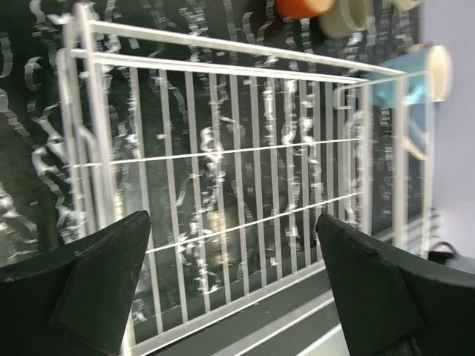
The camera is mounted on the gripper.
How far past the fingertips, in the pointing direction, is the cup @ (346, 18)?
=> Close to 13.8in.
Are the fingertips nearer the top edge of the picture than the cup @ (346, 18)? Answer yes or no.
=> No.
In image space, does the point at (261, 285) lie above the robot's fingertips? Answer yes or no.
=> No.
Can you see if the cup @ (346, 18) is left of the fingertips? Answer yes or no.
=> no
